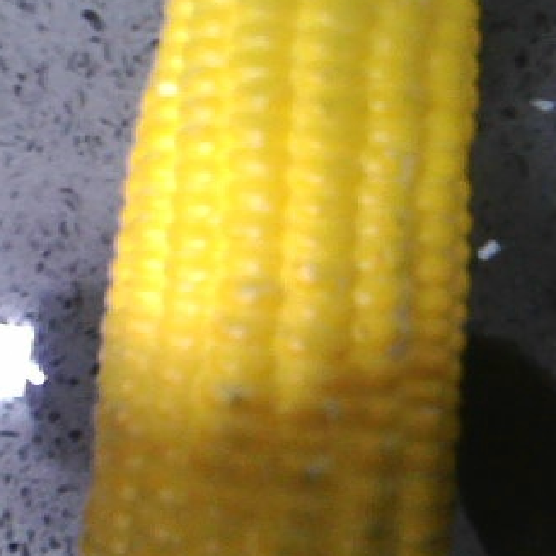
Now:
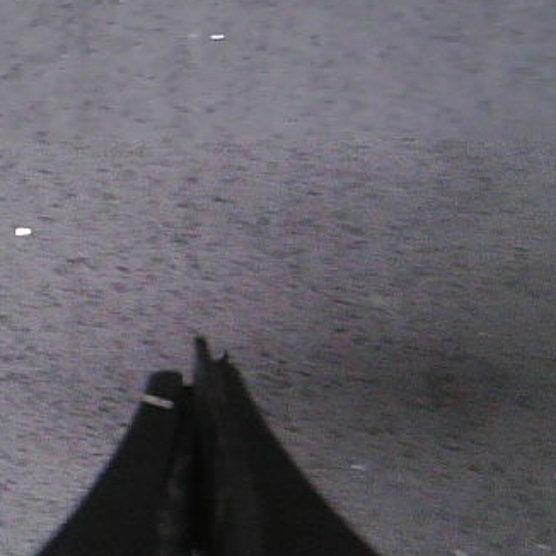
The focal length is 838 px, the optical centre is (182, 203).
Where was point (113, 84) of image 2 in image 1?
out of view
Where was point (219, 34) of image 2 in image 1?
out of view
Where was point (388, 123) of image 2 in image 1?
out of view
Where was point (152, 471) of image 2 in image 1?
on the gripper
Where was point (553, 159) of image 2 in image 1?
out of view
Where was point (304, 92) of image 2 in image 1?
out of view
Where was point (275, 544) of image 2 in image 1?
on the gripper
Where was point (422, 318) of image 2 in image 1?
out of view
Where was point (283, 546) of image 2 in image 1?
on the gripper
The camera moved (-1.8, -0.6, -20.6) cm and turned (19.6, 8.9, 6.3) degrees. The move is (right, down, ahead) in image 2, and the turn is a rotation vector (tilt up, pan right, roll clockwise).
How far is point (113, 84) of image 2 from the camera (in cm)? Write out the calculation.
In image 1: out of view, so can't triangulate
Depth by eye: about 38.1 cm
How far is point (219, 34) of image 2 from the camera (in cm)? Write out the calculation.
In image 1: out of view, so can't triangulate
Depth by eye: about 38.7 cm
